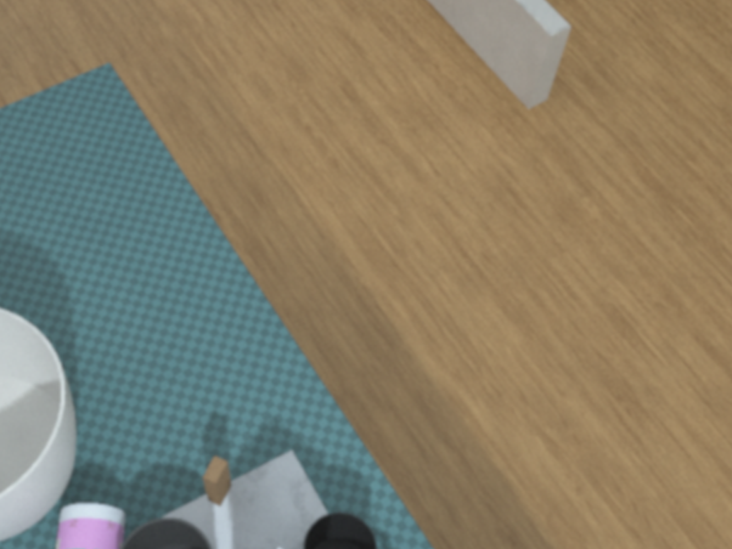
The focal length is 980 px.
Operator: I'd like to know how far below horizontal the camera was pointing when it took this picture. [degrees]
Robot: 59 deg
